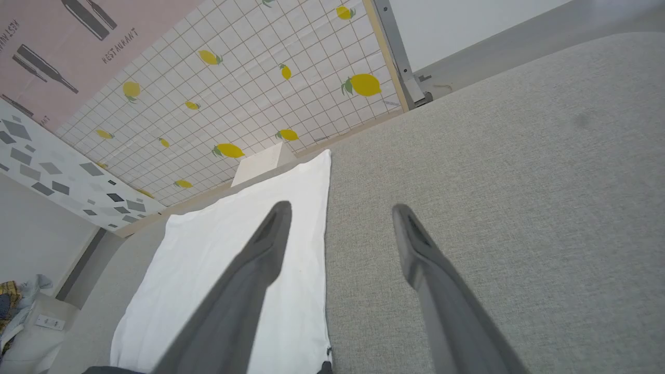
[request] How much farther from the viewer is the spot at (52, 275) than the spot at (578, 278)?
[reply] 128.7cm
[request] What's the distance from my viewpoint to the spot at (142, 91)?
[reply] 85.2cm
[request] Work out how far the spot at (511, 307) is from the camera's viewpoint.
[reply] 15.9cm
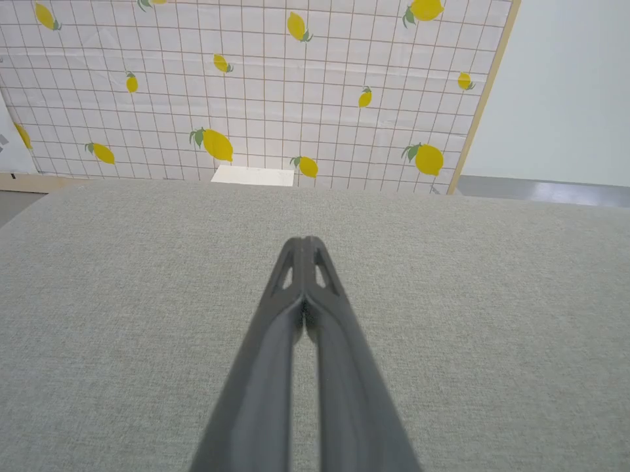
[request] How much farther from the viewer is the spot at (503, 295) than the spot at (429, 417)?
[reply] 8.6cm
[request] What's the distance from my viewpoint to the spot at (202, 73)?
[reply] 77.4cm
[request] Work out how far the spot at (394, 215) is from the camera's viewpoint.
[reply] 37.8cm
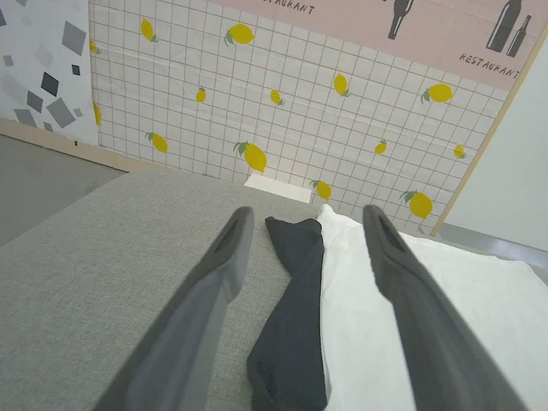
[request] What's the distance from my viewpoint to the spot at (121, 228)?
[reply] 33.4cm
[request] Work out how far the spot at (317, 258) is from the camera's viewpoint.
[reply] 33.4cm
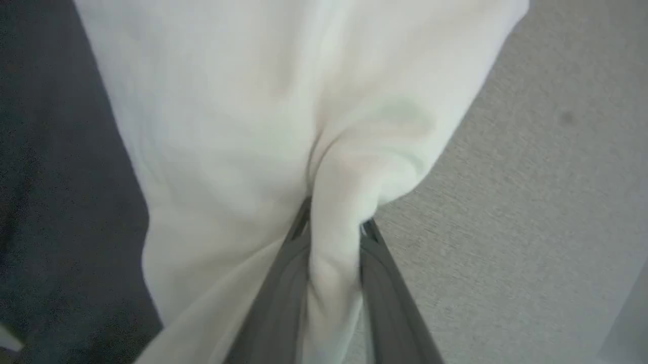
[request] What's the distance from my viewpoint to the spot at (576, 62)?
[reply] 13.1cm
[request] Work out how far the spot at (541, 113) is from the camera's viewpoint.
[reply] 13.0cm
